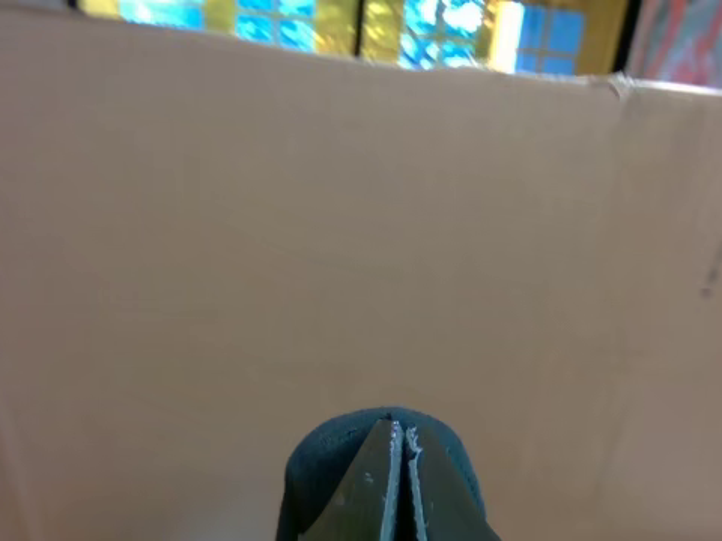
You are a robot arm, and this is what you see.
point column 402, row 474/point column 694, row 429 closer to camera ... point column 402, row 474
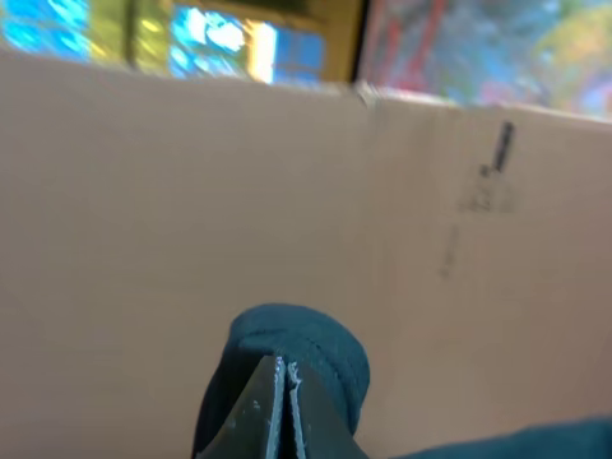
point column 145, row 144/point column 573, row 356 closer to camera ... point column 145, row 144
